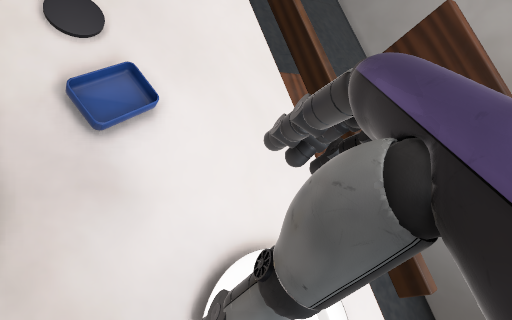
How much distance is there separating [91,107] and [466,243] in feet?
1.623

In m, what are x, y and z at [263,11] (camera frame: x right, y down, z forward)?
(0.048, -0.950, 2.135)

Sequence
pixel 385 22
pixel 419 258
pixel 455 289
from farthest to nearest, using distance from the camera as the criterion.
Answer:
1. pixel 385 22
2. pixel 455 289
3. pixel 419 258

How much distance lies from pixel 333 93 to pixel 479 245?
15.6 cm

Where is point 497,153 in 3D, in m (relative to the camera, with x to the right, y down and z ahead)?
(0.067, -0.002, 0.093)

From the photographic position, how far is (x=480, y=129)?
103 millimetres

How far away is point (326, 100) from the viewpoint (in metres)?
0.237

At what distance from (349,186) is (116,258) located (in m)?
0.374

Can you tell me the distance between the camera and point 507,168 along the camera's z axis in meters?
0.089

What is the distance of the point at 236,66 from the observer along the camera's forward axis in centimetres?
67.8

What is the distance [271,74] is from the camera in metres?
0.725

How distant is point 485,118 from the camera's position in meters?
0.105

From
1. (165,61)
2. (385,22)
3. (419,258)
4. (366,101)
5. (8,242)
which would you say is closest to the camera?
(366,101)

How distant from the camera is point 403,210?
11.8 centimetres

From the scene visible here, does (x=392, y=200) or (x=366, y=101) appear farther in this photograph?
(x=366, y=101)

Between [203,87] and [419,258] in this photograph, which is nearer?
[203,87]

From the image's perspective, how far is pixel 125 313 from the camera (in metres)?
0.397

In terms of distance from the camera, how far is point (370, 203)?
0.123 meters

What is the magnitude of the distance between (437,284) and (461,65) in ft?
3.852

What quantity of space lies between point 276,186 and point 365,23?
95.12 inches

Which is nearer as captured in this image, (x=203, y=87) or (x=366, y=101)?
(x=366, y=101)

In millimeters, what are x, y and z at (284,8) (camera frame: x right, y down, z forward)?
(86, -456, 1006)

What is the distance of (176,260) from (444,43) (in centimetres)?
109.7
